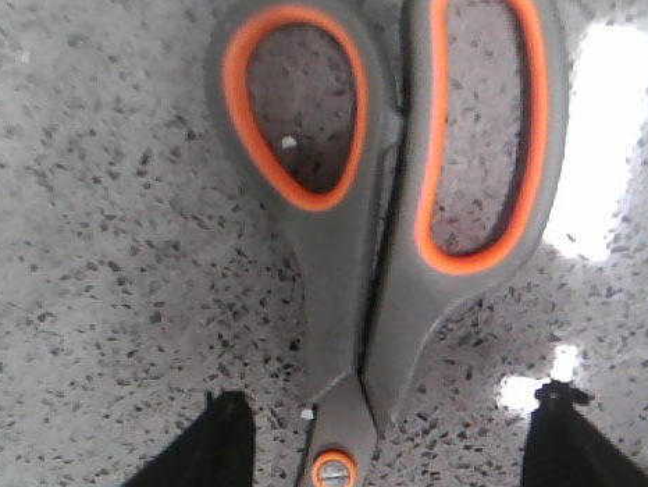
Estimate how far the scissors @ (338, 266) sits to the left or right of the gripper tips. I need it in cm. left 1.1 cm
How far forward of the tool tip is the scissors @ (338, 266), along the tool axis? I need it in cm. 4.4 cm
